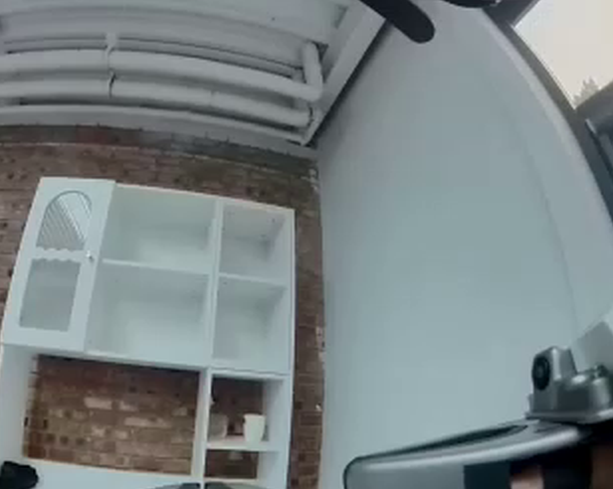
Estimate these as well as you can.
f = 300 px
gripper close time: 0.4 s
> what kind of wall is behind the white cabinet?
It's a bare brick wall, mostly reddish brown.
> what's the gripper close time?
0.4 s
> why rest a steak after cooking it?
so the juices redistribute
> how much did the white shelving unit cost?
can't tell from a photo
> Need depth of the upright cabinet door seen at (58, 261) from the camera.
Maybe 2.6 feet.
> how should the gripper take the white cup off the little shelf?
gently by its sides, keeping it upright
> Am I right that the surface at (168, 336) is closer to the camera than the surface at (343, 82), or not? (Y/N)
Y.
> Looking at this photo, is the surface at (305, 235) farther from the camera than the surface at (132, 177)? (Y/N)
Y.
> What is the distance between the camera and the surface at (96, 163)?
4.4 feet.
